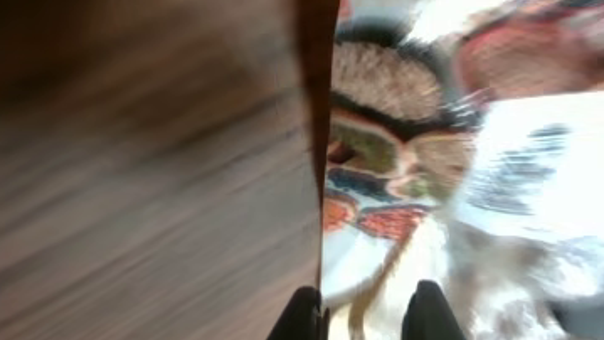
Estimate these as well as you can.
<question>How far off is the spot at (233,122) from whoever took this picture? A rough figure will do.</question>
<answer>Around 96 mm.</answer>
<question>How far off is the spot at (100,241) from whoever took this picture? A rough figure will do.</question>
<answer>Around 100 mm.</answer>
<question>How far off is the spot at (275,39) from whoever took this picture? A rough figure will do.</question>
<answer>Around 89 mm.</answer>
